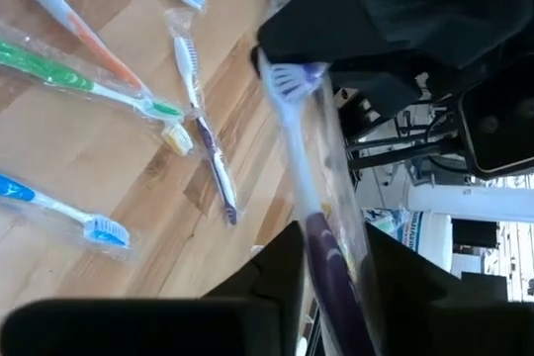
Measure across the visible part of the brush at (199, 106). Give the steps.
True size ≈ 18.6 cm
Edges: (180, 36), (231, 223)
Size in pixels = √((231 − 180)² + (223 − 36)²) = 194 px
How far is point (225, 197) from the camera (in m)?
0.332
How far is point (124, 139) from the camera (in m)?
0.233
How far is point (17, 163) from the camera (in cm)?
17.7
